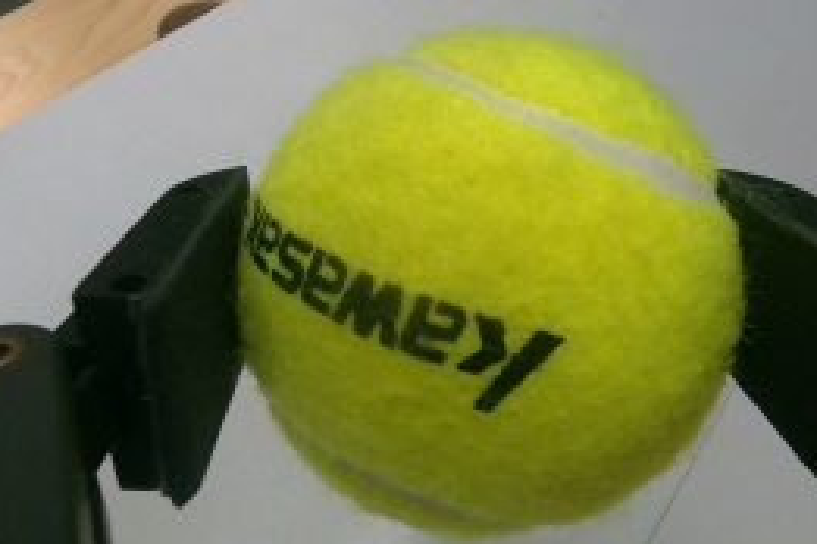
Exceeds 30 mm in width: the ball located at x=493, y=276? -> Yes.
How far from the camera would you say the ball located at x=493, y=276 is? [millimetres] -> 78
